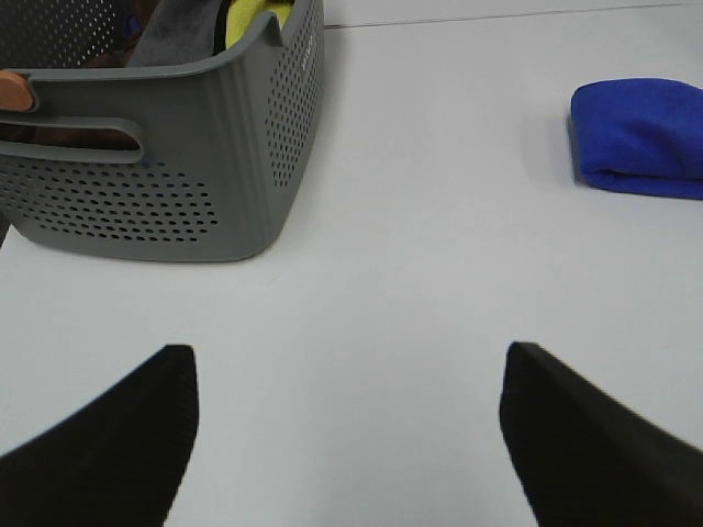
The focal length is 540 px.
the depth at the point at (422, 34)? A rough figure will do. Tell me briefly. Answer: About 672 mm from the camera.
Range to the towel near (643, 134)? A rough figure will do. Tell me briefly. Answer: It's about 463 mm away.
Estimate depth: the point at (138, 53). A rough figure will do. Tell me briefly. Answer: It's 489 mm away.
